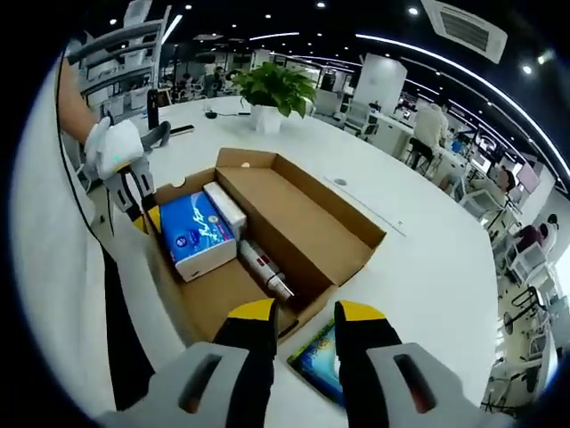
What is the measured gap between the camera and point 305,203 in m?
0.348

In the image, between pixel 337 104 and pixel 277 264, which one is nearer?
pixel 277 264

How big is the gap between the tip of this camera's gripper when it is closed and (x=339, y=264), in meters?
0.116

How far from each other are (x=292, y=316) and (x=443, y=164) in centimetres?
301.8

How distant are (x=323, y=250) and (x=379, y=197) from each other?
38.0 centimetres

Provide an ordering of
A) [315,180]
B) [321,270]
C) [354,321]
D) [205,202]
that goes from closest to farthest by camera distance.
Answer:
[354,321], [321,270], [205,202], [315,180]

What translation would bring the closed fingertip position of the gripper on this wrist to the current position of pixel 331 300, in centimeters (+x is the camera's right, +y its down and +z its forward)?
(3.9, 7.5, 14.6)

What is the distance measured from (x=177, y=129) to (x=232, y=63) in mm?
5741

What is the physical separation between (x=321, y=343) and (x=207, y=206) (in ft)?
0.867

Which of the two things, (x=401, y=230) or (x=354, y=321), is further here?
(x=401, y=230)

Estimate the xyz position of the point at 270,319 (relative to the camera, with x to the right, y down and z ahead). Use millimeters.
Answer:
(-15, 51, 84)

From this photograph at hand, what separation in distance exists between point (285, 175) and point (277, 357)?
349mm

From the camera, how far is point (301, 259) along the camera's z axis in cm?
22.5

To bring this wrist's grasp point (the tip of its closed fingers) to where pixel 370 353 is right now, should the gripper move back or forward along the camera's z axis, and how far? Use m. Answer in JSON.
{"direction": "back", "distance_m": 0.073}

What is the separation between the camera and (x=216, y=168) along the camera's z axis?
0.312 meters

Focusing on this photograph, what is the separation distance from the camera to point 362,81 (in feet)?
13.610

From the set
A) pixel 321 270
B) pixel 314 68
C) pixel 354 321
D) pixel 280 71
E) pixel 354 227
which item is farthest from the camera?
pixel 314 68

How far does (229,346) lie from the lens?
63 millimetres

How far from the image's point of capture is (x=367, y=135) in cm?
288.8

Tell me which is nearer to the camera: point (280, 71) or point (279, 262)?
point (279, 262)

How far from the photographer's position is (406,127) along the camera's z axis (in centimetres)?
261.3

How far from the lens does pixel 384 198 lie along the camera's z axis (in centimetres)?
54.6

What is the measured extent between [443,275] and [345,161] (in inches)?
20.35

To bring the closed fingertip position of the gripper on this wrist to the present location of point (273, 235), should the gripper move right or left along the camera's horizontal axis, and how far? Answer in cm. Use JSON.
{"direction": "left", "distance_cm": 4.6}

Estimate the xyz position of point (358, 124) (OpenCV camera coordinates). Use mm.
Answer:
(1016, -1628, 2883)

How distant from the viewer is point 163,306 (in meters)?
0.201

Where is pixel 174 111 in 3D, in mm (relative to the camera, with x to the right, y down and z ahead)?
(-870, -739, 927)
